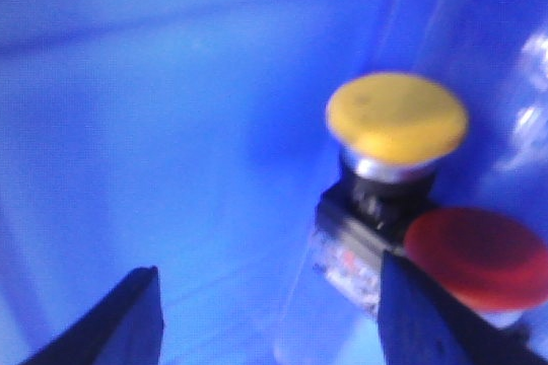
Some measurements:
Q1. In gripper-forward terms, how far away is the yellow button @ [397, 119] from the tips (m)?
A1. 0.03 m

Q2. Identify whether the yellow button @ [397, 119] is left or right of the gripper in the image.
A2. Right

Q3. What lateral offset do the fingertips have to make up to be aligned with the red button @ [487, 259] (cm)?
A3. 6 cm to the right

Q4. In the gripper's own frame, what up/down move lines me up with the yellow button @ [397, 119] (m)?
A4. 0.04 m up

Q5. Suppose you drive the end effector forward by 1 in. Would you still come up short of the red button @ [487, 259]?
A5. No

